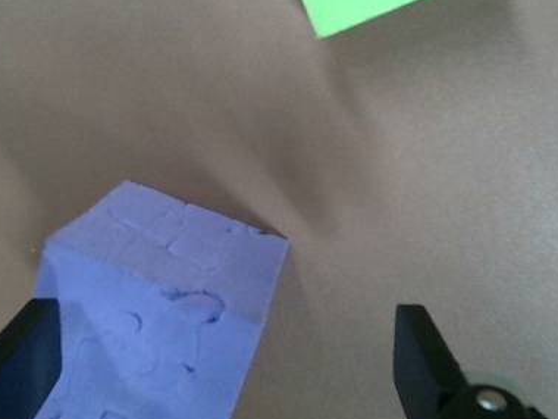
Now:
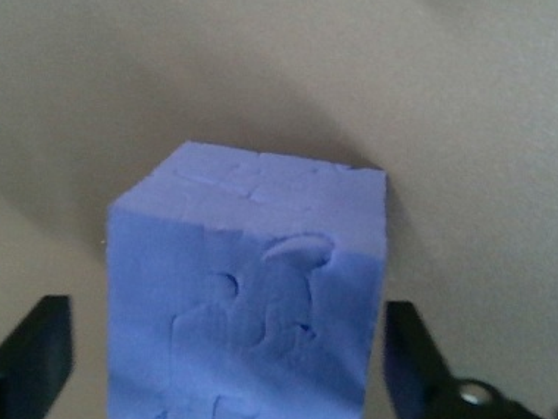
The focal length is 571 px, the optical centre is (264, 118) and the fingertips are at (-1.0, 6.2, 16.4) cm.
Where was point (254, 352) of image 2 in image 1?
[144, 381]
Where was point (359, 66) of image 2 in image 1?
[283, 150]
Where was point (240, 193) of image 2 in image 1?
[160, 243]
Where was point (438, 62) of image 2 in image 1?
[349, 161]
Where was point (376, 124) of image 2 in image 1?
[288, 200]
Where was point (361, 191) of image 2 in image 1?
[262, 258]
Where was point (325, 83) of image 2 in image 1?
[252, 157]
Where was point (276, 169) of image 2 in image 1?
[197, 223]
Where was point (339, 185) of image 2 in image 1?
[246, 249]
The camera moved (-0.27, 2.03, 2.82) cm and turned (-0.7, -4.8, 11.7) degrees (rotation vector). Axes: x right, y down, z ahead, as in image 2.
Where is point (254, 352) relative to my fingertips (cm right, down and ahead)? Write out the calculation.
In image 1: (144, 381)
Lens distortion: small
With the camera's turn undone = (144, 381) rotated by (0.7, 4.8, -11.7) degrees = (247, 384)
Disparity in y = 384 − 352 = 32 px
Pixels from centre = 384 − 118 = 266 px
Depth = (focal length × move down − pixels from centre × move ahead) ÷ disparity = (571 × 2.03 − 266 × 2.82) ÷ 32 = (1159.13 − 750.12) ÷ 32 = 409.01 ÷ 32 = 12.8 cm
Right of the camera = (x − centre x) × depth ÷ focal length = (254 − 264) × 12.8 ÷ 571 = -0.2 cm
Down from the camera = (y − centre y) × depth ÷ focal length = (352 − 118) × 12.8 ÷ 571 = 5.2 cm
From the fingertips = (right, down, depth) − fingertips = (-0.2, 5.2, 12.8) − (-1.0, 6.2, 16.4) = (0.8, -1.0, -3.6) cm
Between the fingers? maybe
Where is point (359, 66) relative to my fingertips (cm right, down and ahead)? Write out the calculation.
In image 1: (283, 150)
Lens distortion: small
With the camera's turn undone = (283, 150) rotated by (0.7, 4.8, -11.7) degrees = (336, 134)
Disparity in y = 134 − 66 = 68 px
Pixels from centre = 134 − 118 = 16 px
Depth = (focal length × move down − pixels from centre × move ahead) ÷ disparity = (571 × 2.03 − 16 × 2.82) ÷ 68 = (1159.13 − 45.12) ÷ 68 = 1114.01 ÷ 68 = 16.4 cm
Right of the camera = (x − centre x) × depth ÷ focal length = (359 − 264) × 16.4 ÷ 571 = 2.7 cm
Down from the camera = (y − centre y) × depth ÷ focal length = (66 − 118) × 16.4 ÷ 571 = -1.5 cm
From the fingertips = (right, down, depth) − fingertips = (2.7, -1.5, 16.4) − (-1.0, 6.2, 16.4) = (3.7, -7.7, 0.0) cm
Between the fingers? no
